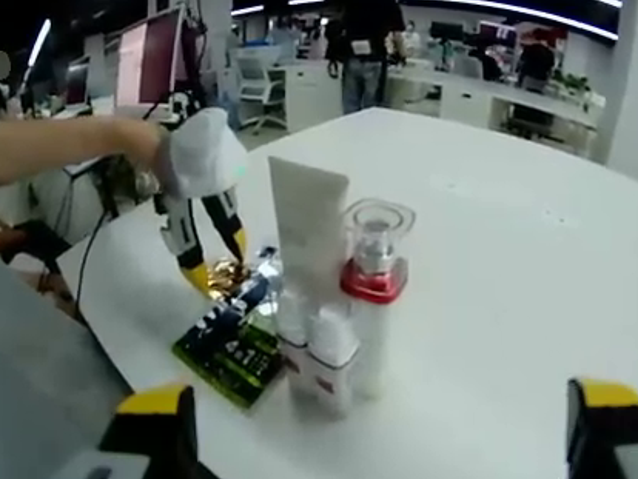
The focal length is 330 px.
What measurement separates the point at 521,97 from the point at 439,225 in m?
2.434

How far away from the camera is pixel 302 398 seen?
0.253m

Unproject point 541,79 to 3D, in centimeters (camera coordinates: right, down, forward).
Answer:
(237.6, -183.8, 265.0)

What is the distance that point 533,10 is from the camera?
315.1cm

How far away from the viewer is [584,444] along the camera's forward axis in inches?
2.01

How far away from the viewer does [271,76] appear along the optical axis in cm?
312.6

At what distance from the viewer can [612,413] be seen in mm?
54

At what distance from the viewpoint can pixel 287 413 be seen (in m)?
0.242

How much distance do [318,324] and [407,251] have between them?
258 millimetres

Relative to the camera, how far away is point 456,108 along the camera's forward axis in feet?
6.906

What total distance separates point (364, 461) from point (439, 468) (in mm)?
58

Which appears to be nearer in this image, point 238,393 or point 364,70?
point 238,393

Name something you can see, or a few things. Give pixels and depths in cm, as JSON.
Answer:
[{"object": "white tube", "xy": [308, 231], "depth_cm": 20.0}, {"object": "white glove", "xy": [194, 160], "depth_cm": 25.5}, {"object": "small white bottle", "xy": [333, 355], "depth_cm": 19.0}, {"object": "red collar", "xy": [373, 278], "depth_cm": 18.6}]

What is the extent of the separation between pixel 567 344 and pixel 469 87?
2406 millimetres

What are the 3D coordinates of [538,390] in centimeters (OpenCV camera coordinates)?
(19.5, 14.2, 22.4)

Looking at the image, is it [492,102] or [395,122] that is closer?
[395,122]

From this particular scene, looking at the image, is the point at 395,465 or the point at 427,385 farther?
the point at 427,385

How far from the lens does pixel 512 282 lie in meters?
0.348
